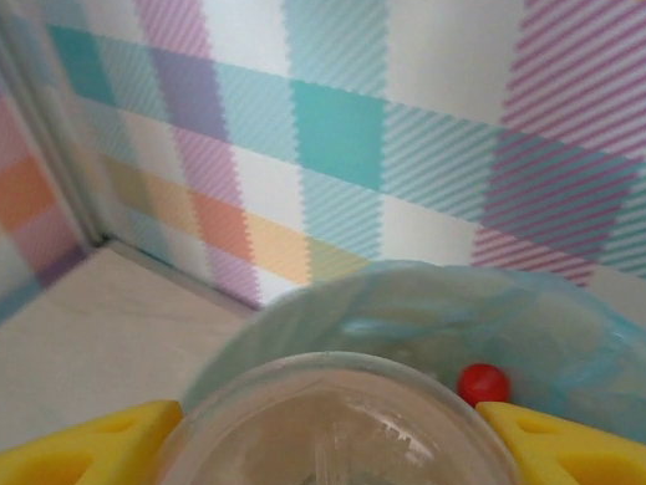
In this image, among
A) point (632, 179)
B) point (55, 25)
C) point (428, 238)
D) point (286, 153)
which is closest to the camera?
point (632, 179)

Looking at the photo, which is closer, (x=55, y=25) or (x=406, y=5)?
(x=406, y=5)

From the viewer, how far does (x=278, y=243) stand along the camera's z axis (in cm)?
56.1

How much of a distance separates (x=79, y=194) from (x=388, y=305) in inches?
24.41

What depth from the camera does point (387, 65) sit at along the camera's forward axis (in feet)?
1.15

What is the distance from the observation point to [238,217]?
57.5cm

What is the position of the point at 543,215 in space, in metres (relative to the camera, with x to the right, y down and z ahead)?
(0.159, -0.019, 0.354)

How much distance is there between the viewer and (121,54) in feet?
1.68

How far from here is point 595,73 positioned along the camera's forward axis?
280 millimetres

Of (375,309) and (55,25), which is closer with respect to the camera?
(375,309)

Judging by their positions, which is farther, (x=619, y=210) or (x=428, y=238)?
(x=428, y=238)

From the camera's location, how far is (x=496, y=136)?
33.7 cm

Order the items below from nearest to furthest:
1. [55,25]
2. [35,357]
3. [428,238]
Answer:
[428,238]
[55,25]
[35,357]

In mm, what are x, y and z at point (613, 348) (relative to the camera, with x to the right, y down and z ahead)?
(140, 51, 236)

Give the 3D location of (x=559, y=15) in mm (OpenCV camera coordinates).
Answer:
(132, -127, 273)

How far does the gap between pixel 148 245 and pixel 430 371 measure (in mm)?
562

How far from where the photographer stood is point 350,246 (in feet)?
1.62

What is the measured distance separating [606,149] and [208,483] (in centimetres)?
31.2

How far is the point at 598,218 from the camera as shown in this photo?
0.33 m

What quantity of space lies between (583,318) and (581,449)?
0.20 metres

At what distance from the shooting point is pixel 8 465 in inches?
2.64

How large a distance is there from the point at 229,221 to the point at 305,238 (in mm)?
116

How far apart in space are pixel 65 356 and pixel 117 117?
31.2 centimetres
